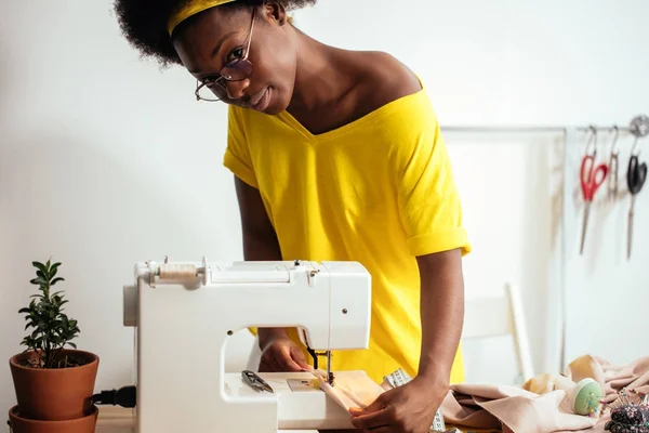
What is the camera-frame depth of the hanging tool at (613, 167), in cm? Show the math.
Edges: (616, 125), (612, 200)
Actual span across the view ~ 20.0 cm
Span in the image = sqrt((616 - 612)**2 + (200 - 125)**2) = 75 px
Focal length ~ 870 px
Depth = focal length * actual span / span in the image = 870 * 20.0 / 75 = 232.0 cm
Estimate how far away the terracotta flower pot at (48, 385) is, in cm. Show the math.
Edges: (9, 364), (98, 364)
Actual span across the view ~ 12.1 cm
Span in the image = 98 - 9 = 89 px
Depth = focal length * actual span / span in the image = 870 * 12.1 / 89 = 118.3 cm
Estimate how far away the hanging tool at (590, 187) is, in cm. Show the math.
Edges: (592, 126), (580, 254)
Actual span across the view ~ 34.2 cm
Span in the image = sqrt((592 - 580)**2 + (254 - 126)**2) = 129 px
Depth = focal length * actual span / span in the image = 870 * 34.2 / 129 = 230.7 cm
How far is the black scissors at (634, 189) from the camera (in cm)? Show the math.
Edges: (640, 160), (627, 258)
Actual span across the view ~ 26.3 cm
Span in the image = sqrt((640 - 627)**2 + (258 - 160)**2) = 99 px
Depth = focal length * actual span / span in the image = 870 * 26.3 / 99 = 231.1 cm
